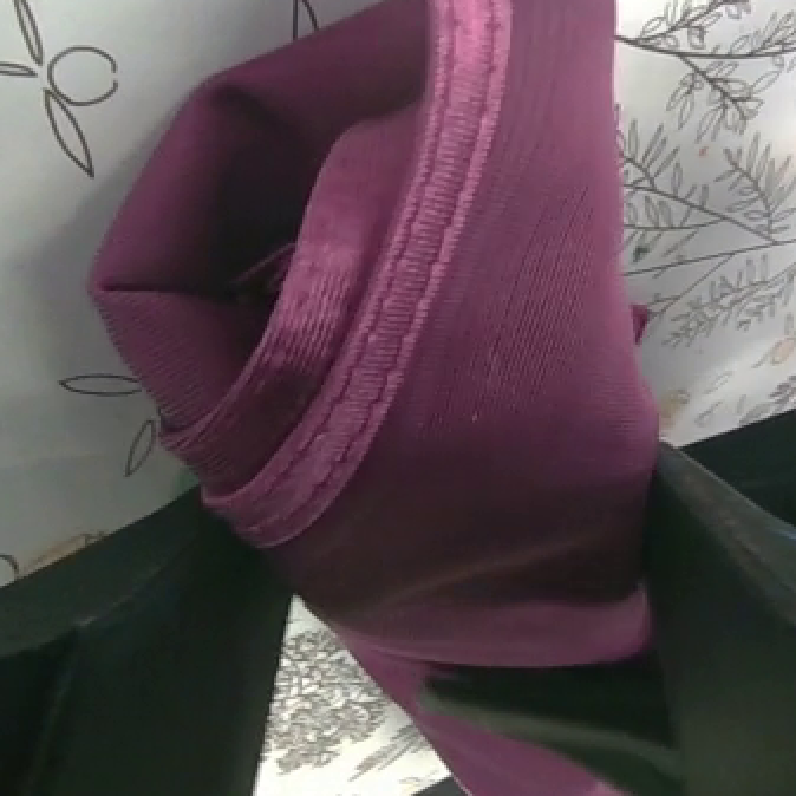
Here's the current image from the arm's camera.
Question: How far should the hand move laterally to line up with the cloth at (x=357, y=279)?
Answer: 1.0 cm left.

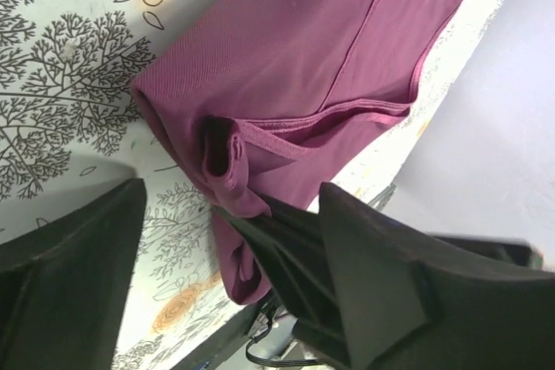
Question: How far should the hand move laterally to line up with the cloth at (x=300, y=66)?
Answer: 3.1 cm right.

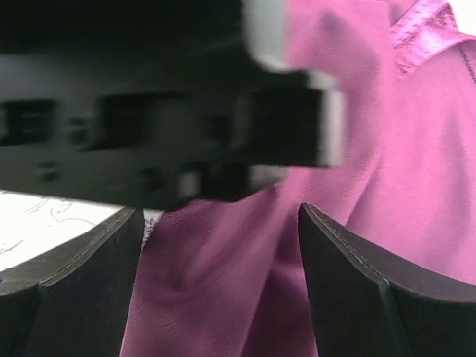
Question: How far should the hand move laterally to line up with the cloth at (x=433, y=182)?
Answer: 9.2 cm right.

